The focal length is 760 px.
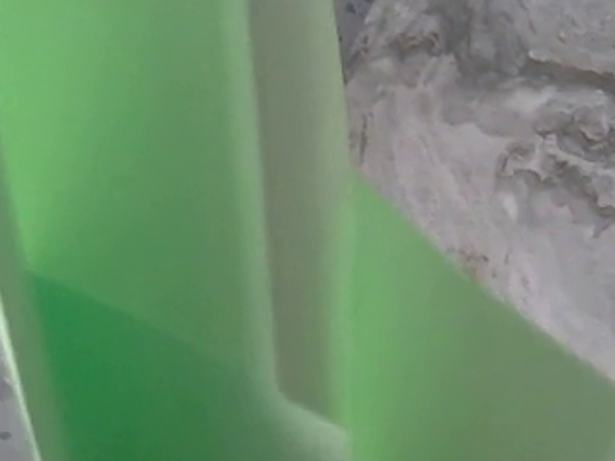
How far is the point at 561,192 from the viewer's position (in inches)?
15.43

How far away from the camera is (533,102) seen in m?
0.44

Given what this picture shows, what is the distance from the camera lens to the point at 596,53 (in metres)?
0.41

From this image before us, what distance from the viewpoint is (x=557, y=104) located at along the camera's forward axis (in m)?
0.42

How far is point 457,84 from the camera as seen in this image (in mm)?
523

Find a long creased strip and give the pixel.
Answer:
(168, 159)

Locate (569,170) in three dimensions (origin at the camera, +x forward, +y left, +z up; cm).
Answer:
(39.4, -12.7, 2.9)

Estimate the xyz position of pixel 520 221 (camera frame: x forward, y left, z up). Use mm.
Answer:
(412, -109, 4)

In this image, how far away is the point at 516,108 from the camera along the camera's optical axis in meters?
0.45

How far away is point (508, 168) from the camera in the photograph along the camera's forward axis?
438 mm

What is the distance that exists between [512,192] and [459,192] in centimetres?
4.9

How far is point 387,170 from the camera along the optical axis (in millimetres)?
563
